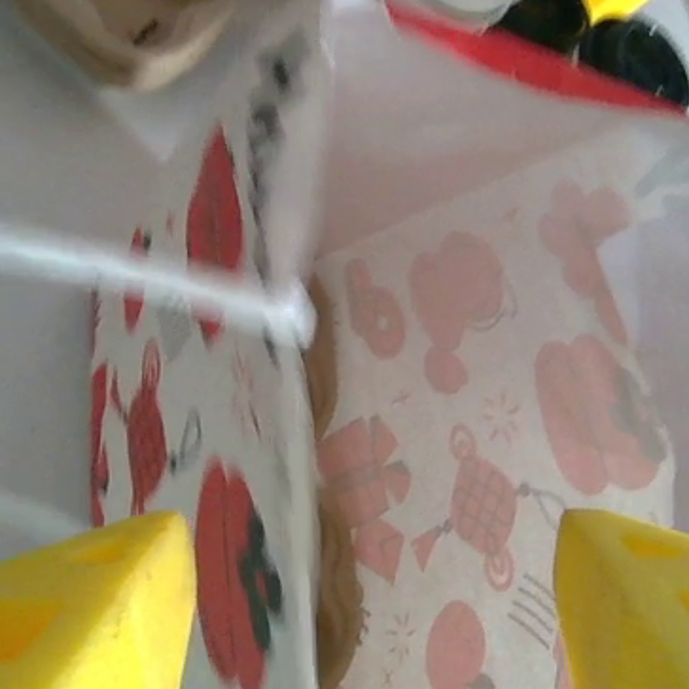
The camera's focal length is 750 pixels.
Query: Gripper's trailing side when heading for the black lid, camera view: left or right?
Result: left
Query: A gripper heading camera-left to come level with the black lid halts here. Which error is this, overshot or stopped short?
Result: overshot
